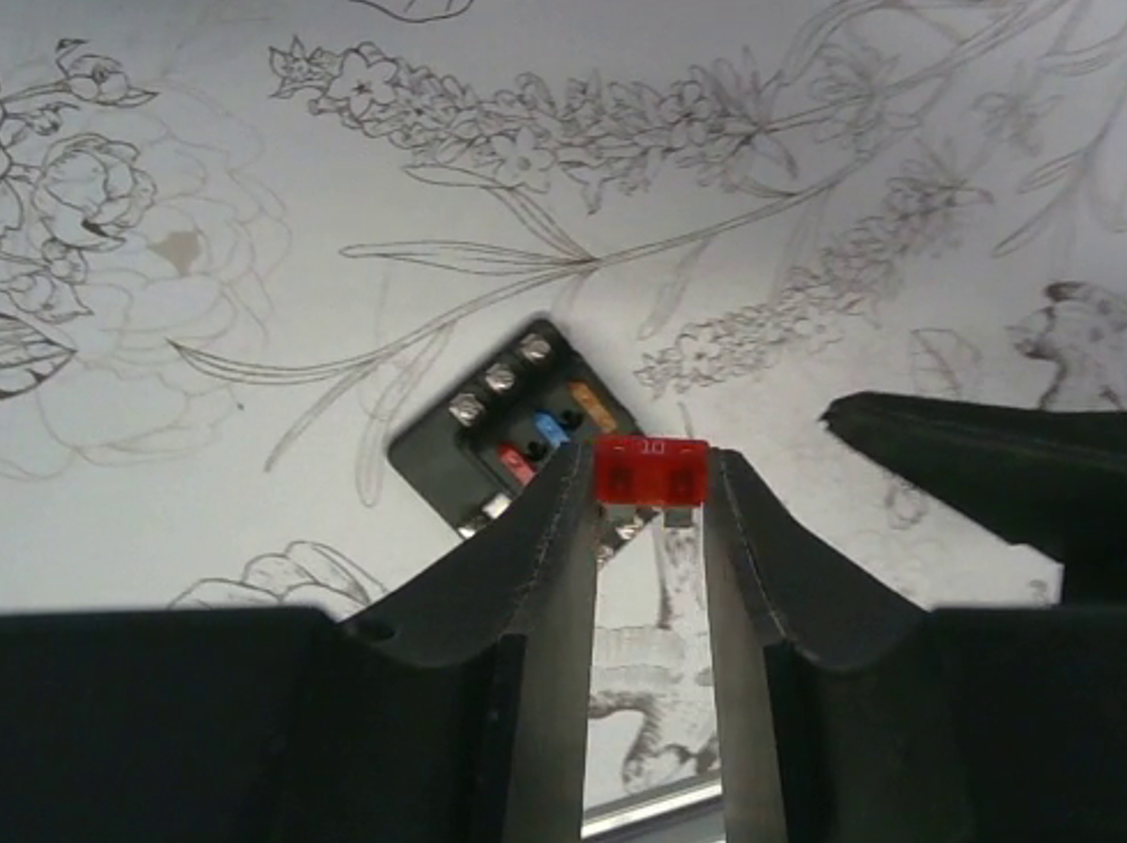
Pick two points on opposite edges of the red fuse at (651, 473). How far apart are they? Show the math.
True size ≈ 1.1 cm
Opposite edges: (649, 508), (653, 439)
Size in the image = √((653 − 649)² + (508 − 439)²) = 69 px
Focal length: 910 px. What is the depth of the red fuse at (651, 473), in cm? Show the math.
Depth = focal length × true size ÷ size in the image = 910 × 1.1 ÷ 69 = 14.5 cm
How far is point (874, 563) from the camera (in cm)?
38.4
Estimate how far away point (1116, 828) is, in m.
0.03
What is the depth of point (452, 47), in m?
0.28
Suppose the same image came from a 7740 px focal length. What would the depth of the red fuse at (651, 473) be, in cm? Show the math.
Depth = focal length × true size ÷ size in the image = 7740 × 1.1 ÷ 69 = 123.4 cm
